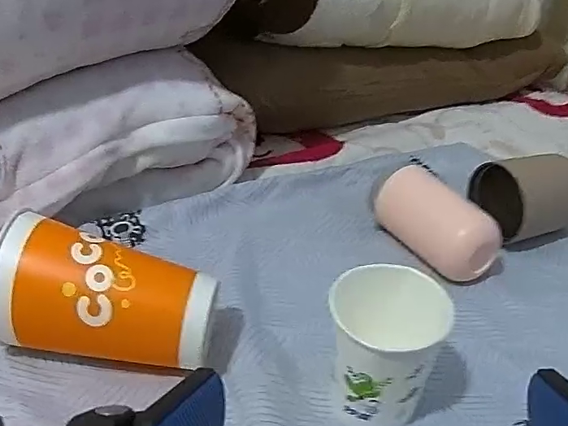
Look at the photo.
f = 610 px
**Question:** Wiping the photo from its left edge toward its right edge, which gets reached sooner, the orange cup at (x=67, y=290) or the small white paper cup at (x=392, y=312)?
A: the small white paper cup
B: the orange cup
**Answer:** B

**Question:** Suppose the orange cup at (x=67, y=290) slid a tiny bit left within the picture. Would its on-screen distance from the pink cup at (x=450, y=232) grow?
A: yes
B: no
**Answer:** A

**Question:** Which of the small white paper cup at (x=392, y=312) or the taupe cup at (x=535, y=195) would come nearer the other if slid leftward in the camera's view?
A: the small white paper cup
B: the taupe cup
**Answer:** B

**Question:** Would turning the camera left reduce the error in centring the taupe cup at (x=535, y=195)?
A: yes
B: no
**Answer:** B

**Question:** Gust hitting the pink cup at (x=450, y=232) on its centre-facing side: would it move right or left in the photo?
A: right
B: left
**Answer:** A

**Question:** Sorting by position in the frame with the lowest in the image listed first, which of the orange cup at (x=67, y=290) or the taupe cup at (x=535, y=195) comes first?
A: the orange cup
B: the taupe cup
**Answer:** A

